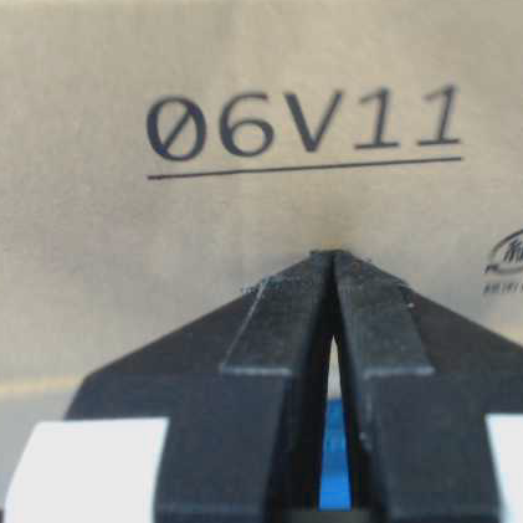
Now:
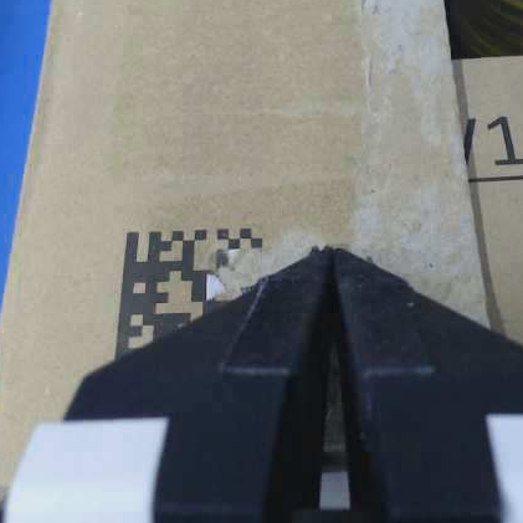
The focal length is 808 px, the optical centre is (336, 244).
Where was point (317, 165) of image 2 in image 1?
hidden
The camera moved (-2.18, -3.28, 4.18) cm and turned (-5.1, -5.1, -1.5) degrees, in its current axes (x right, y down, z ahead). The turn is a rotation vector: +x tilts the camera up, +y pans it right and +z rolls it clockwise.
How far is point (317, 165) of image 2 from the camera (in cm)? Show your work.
Match in image 1: hidden, so can't triangulate
Depth by eye ≈ 17.2 cm
